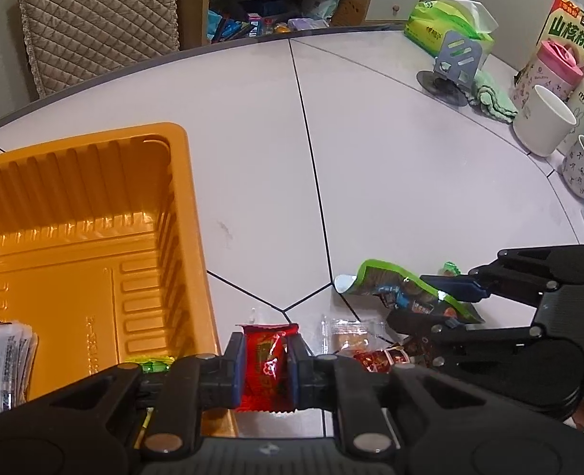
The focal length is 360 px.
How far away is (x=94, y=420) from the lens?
0.058 m

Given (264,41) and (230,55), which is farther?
(264,41)

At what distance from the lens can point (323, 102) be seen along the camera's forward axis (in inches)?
15.39

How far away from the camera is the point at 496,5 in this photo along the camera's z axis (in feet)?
2.876

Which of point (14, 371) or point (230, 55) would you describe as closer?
point (14, 371)

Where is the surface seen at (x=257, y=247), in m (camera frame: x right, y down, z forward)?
(-0.027, 0.008, 0.271)

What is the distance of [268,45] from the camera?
0.452 meters

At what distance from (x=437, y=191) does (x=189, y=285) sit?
275 mm

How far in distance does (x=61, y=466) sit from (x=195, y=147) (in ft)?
1.003

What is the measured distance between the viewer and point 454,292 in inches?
9.05

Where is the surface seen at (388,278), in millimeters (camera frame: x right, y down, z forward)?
(64, 27, 227)

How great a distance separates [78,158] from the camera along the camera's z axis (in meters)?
0.215

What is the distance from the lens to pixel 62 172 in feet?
0.710

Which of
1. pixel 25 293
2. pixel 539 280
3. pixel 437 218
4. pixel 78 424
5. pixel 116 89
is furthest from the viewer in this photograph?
pixel 116 89

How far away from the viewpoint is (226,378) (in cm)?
9.9

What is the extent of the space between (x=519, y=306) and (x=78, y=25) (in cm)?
106.1

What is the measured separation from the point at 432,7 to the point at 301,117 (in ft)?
1.328

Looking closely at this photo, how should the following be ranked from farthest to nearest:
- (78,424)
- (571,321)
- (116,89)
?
(116,89)
(571,321)
(78,424)

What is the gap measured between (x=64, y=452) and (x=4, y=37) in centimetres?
127.5

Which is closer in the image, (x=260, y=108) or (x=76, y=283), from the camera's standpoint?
(x=76, y=283)

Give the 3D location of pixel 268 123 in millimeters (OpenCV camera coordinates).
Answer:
(-23, -118, 353)

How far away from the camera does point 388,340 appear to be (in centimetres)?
24.7

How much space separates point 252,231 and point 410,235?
0.458 ft
